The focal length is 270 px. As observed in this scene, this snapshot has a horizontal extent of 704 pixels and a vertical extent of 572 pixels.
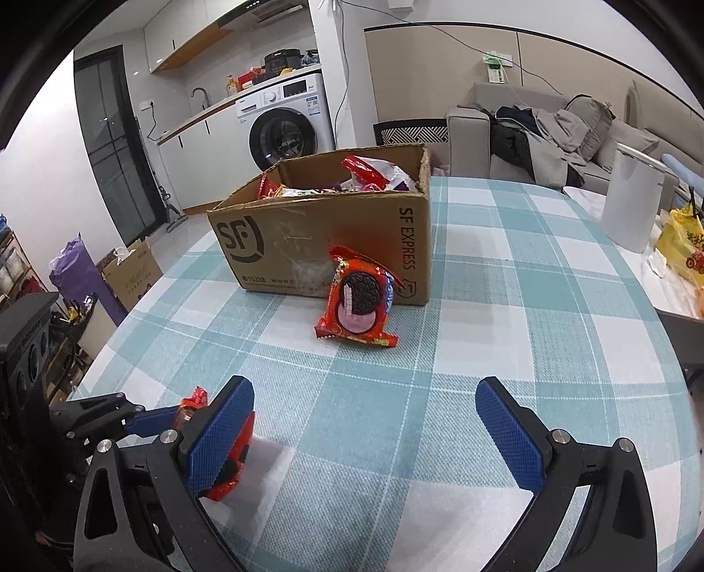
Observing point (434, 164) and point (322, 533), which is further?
point (434, 164)

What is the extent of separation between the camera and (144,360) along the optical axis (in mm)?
229

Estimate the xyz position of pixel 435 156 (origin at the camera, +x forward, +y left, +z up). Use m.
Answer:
(1.824, -0.547, 1.155)

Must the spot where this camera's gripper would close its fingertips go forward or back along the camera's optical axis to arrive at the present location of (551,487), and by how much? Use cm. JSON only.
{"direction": "back", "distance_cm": 8.6}

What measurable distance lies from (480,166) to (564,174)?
1.410ft

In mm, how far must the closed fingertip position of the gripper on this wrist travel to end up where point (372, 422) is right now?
56

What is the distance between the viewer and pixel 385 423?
16.5cm

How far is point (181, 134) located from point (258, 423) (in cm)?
271.4

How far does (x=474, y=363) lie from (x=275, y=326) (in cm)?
17.8

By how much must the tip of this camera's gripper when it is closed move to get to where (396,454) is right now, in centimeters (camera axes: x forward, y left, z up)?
(1.9, -1.8, -5.6)

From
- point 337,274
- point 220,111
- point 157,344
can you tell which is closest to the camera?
point 337,274

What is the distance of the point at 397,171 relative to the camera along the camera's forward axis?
0.236 metres

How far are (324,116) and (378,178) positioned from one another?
1.476m

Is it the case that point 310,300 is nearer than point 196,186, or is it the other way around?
point 310,300

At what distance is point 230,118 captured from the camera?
1466mm

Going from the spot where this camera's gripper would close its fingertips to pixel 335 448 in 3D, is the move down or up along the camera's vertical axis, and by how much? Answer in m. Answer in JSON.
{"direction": "down", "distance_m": 0.055}

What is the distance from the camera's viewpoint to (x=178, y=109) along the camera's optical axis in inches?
70.63

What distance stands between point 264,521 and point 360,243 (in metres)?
0.208

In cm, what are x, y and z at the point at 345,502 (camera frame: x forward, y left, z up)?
(12.9, 1.1, -11.7)

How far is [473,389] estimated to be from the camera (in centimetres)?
17.2

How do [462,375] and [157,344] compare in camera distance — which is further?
[157,344]

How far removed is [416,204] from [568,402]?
0.179 metres

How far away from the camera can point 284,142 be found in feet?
4.984

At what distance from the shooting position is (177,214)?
230.2cm

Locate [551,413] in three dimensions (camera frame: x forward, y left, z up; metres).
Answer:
(0.143, -0.129, -0.075)

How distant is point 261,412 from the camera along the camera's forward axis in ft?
0.593

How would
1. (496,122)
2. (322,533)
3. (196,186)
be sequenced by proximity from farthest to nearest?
(196,186) → (496,122) → (322,533)
